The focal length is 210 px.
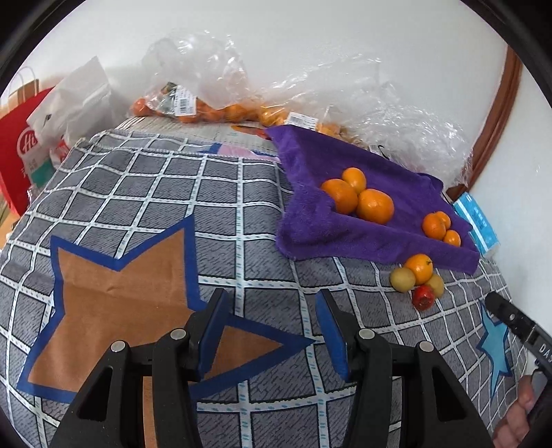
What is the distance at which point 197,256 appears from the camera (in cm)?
13.7

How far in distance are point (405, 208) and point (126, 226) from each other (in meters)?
0.35

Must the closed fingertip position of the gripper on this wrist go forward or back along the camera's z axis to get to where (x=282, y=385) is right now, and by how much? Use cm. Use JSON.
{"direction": "back", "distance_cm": 3.6}

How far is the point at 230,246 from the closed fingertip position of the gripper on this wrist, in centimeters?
4.7

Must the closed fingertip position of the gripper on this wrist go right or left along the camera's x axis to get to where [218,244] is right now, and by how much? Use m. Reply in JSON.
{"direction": "left", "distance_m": 0.038}

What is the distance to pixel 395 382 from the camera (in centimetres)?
10.6

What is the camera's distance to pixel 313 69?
0.967 feet

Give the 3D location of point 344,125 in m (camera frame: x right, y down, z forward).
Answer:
(0.144, -0.230, 0.365)

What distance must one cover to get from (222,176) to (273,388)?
0.622 ft

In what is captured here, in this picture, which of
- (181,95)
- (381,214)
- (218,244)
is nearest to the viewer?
(218,244)

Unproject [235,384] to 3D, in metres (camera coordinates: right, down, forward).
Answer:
(-0.019, 0.075, 0.090)

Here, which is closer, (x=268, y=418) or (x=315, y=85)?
(x=268, y=418)

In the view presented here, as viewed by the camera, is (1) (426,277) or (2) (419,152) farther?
(2) (419,152)

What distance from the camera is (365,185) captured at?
236 millimetres

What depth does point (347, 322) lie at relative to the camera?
0.274 ft

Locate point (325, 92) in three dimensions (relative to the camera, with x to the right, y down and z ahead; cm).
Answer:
(10.2, -28.6, 33.0)

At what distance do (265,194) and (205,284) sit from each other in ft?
0.35

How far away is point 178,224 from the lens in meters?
0.15

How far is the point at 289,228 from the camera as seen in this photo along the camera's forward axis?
0.502 feet

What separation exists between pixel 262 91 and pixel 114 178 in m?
0.33

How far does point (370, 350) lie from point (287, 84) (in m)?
0.42

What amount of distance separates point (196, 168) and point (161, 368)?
20.1 cm

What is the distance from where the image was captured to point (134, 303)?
102 mm

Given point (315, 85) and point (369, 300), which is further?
point (315, 85)

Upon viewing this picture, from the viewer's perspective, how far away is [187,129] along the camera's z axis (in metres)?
0.27

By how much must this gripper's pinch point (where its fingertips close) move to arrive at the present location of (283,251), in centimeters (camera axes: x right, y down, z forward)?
(0.8, -2.6, 2.6)

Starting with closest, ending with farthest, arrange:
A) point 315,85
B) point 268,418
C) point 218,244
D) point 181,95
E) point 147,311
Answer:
point 268,418
point 147,311
point 218,244
point 181,95
point 315,85
